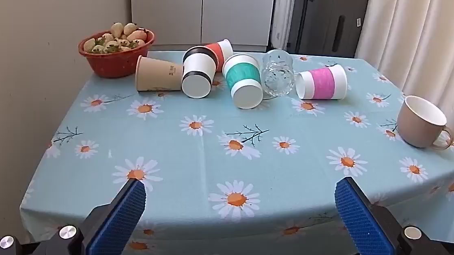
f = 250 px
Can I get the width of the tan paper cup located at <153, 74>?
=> ~0.058 metres
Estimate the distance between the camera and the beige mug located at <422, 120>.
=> ~0.361 metres
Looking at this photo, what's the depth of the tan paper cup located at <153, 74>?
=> ~0.442 metres
